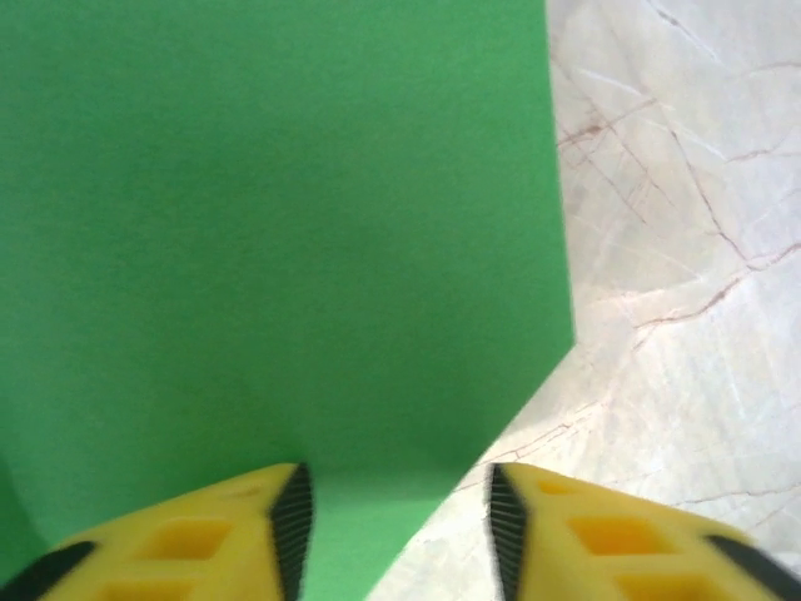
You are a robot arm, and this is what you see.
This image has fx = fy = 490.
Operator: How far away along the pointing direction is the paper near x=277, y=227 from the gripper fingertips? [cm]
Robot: 0.7 cm
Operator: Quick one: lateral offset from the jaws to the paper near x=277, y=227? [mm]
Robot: Left: 19 mm
